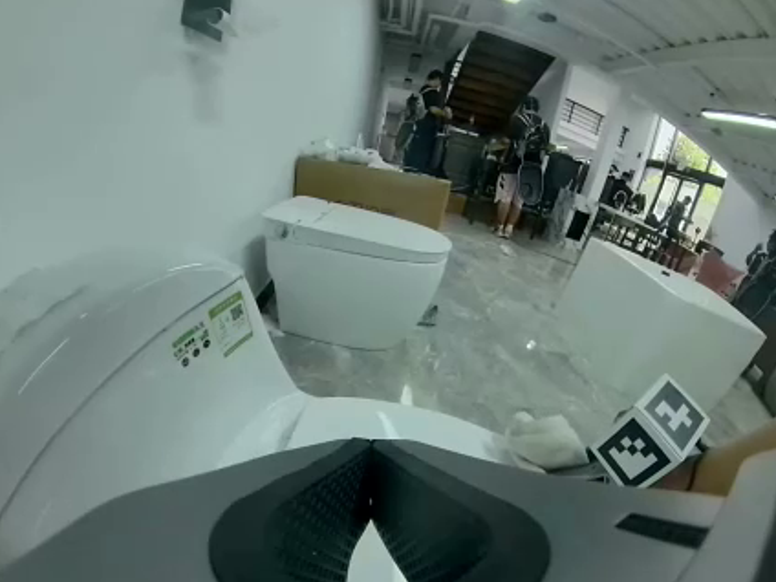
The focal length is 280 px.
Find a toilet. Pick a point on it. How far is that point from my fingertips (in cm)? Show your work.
Where the fingertips would meet: at (388, 426), depth ~ 11.0 cm
Toilet: at (355, 275), depth ~ 95.7 cm
Forward = object depth - fingertip depth = 95.7 - 11.0 = 84.7 cm
Right of the fingertips ~ -5.4 cm
Down from the fingertips ~ -13.8 cm
Distance = sqrt(forward**2 + right**2 + down**2) = sqrt(84.7**2 + (-5.4)**2 + (-13.8)**2) = 86.0 cm
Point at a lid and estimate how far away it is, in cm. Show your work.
Location: (310, 220)
Opposite edges: (268, 212), (449, 250)
Size in the image = sqrt((449 - 268)**2 + (250 - 212)**2) = 185 px
Real size ~ 66.5 cm
Distance = focal length * real size / size in the image = 280 * 66.5 / 185 = 100.6 cm
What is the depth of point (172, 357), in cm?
24.0
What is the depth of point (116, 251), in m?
0.438
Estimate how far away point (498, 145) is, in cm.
360.9
